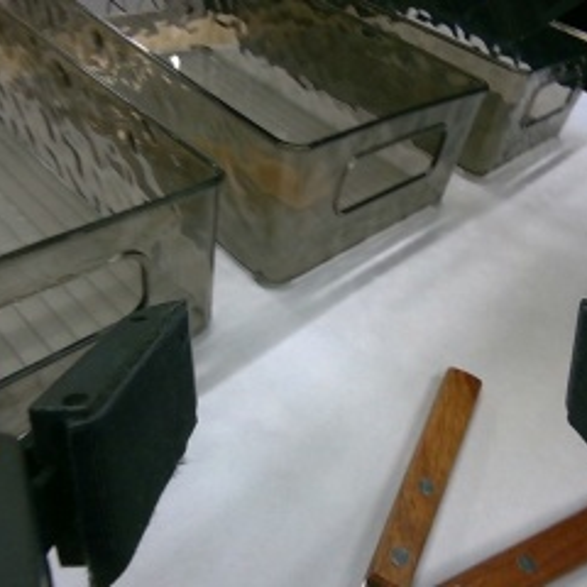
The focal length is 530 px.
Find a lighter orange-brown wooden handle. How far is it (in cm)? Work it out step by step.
Position in the image: (414, 509)
Endpoints: (406, 474), (443, 488)
Span in the image = √((443 − 406)² + (488 − 474)²) = 40 px
Actual span ≈ 1.3 cm
Depth = focal length × actual span / span in the image = 530 × 1.3 / 40 = 17.2 cm
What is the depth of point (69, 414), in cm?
6.3
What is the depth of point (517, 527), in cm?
19.0
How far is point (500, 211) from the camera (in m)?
0.35
